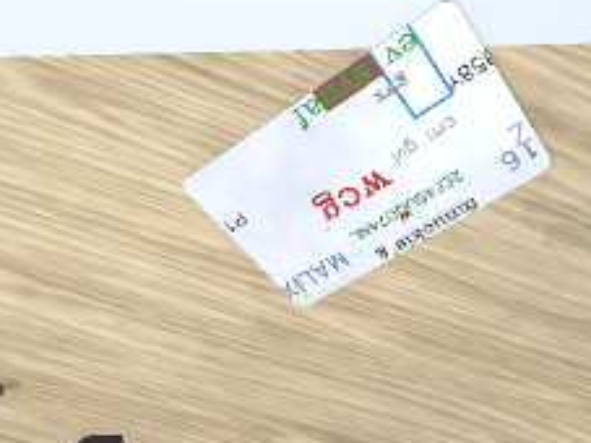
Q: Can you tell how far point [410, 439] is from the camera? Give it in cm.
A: Approximately 26.1cm
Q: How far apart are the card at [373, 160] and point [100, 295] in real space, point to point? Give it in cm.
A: Approximately 9.5cm
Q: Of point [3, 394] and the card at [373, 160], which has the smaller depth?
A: The card at [373, 160]
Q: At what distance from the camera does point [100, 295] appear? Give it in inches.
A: Approximately 9.2in
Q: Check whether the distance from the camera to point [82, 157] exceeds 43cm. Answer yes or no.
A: No
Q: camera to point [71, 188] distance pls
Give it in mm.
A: Approximately 213mm
